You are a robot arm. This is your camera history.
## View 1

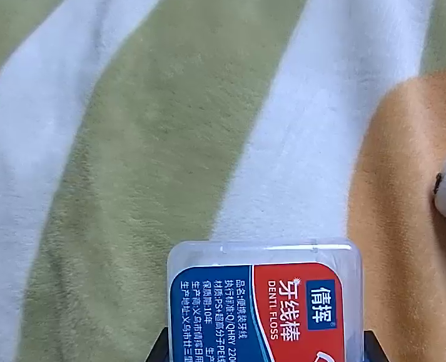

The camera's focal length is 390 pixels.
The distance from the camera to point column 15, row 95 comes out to 17.1 cm.
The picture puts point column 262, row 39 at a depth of 17.1 cm.
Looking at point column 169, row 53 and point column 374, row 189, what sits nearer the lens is point column 374, row 189.
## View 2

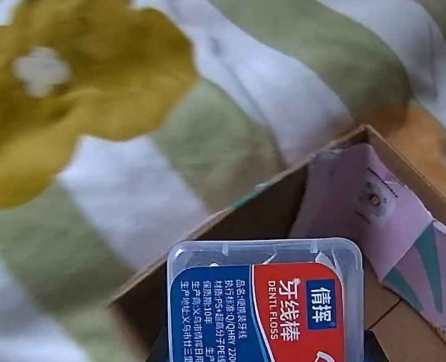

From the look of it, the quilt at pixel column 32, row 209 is 24.7 cm from the camera.
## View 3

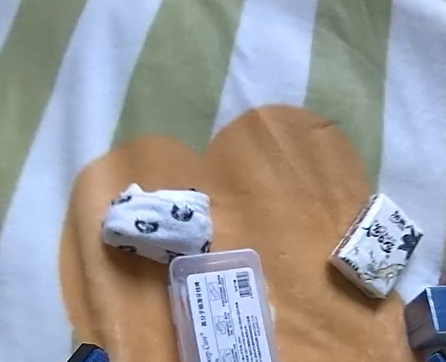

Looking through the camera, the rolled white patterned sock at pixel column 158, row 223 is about 23.1 cm away.
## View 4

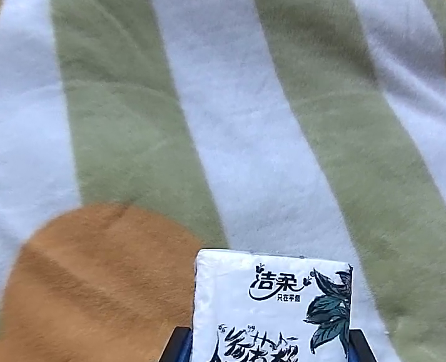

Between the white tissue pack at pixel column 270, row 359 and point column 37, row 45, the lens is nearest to the white tissue pack at pixel column 270, row 359.
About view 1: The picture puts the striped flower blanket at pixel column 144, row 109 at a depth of 15.8 cm.
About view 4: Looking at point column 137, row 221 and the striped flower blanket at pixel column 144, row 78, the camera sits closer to point column 137, row 221.
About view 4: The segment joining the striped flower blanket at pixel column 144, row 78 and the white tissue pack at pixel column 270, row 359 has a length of 19.5 cm.
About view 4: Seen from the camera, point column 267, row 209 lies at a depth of 21.1 cm.
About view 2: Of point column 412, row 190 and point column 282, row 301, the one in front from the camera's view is point column 282, row 301.
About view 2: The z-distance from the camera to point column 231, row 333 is 9.0 cm.
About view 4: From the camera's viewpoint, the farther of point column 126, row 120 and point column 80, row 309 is point column 126, row 120.
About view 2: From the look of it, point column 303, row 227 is 23.8 cm from the camera.
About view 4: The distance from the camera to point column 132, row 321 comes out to 18.1 cm.
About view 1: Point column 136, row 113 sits 15.8 cm from the camera.
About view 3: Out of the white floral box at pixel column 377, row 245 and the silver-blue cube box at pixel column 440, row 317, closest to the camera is the silver-blue cube box.
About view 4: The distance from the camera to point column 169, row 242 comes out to 19.9 cm.
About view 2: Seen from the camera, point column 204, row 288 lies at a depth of 9.4 cm.
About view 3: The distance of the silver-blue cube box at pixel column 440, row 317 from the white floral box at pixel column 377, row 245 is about 6.7 cm.
